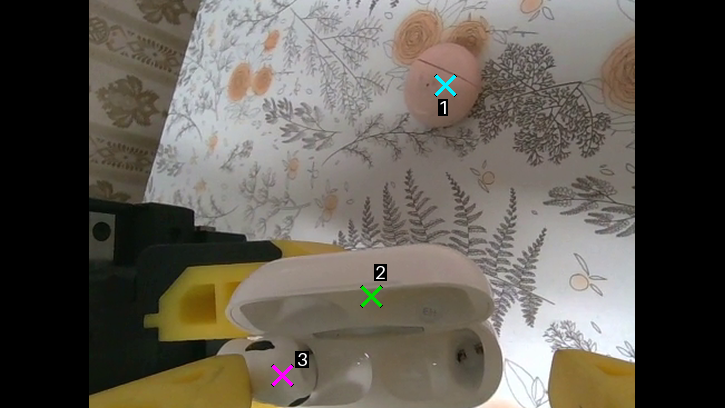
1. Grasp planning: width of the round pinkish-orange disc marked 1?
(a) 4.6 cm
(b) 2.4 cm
a
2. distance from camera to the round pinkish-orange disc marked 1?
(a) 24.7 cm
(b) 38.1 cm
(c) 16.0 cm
a
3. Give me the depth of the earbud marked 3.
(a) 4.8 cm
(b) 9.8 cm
b
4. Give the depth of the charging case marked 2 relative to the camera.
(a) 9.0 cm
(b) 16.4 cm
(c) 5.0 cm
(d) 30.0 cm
a
